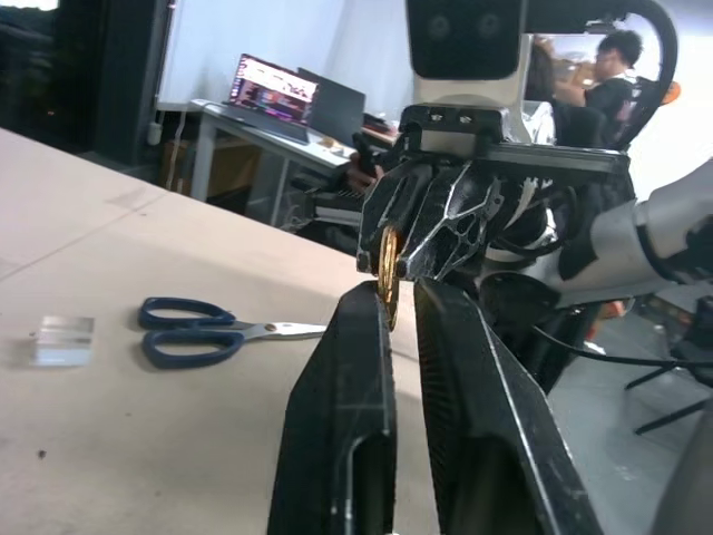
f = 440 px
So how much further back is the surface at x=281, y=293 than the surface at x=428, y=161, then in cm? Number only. 30.9
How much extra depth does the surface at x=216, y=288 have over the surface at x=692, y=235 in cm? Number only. 17.6
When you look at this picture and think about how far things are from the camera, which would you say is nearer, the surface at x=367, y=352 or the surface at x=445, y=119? surface at x=367, y=352
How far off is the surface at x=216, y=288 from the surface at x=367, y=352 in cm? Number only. 38.6
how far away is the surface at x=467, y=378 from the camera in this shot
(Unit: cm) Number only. 6.4
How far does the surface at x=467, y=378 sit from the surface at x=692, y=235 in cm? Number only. 26.5
